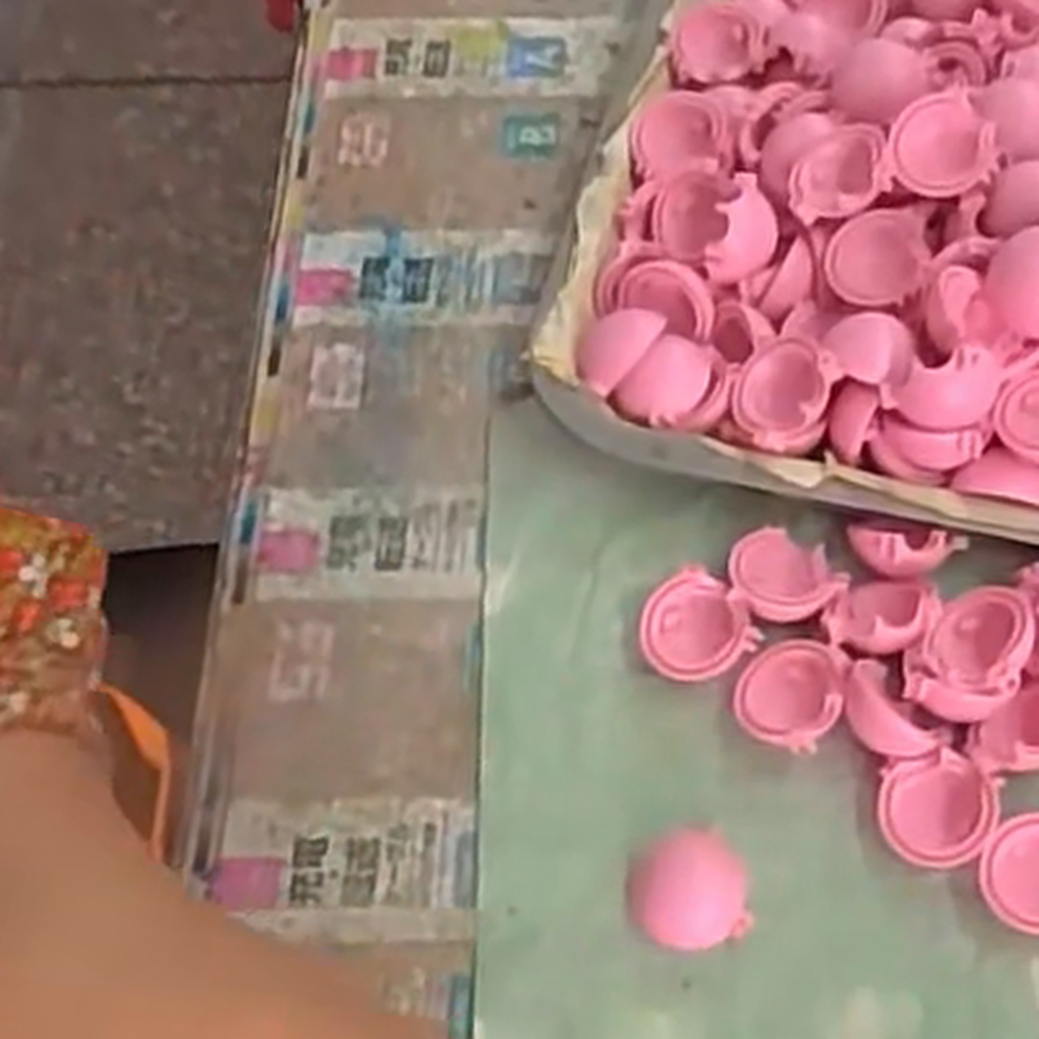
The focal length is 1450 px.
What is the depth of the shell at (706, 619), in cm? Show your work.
Edges: (645, 668), (737, 593)
True size ≈ 3.2 cm
Size in pixels = √((737 − 645)² + (668 − 593)²) = 119 px
Depth = focal length × true size / size in pixels = 1450 × 3.2 / 119 = 39.0 cm
